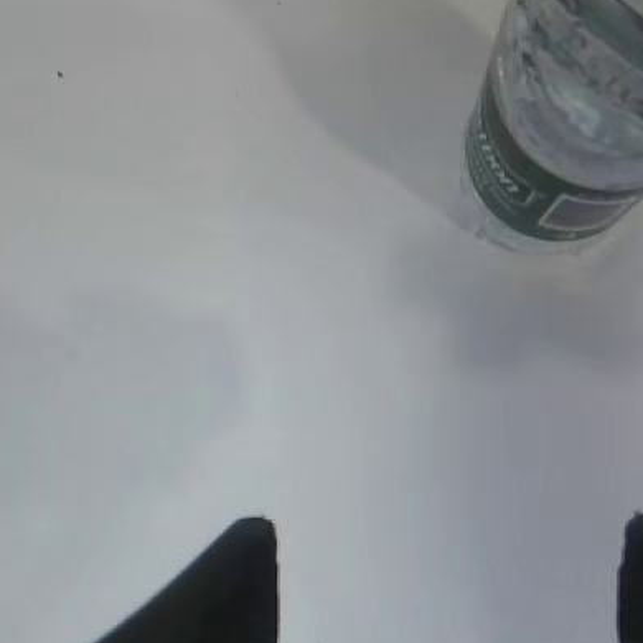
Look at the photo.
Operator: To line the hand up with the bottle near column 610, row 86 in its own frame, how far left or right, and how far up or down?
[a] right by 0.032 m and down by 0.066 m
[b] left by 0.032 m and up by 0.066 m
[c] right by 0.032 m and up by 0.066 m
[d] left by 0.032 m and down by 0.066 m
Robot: [c] right by 0.032 m and up by 0.066 m
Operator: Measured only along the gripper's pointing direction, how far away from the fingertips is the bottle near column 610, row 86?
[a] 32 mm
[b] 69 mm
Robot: [b] 69 mm
